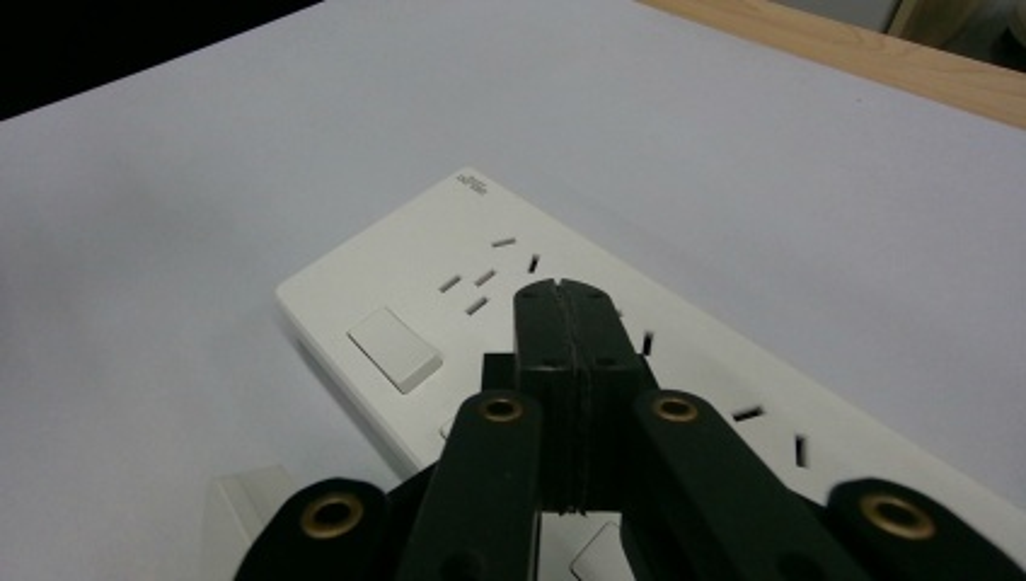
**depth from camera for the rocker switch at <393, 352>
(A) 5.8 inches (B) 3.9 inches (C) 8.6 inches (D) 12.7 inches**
A

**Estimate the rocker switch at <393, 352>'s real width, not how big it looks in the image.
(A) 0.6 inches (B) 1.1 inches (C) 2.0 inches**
A

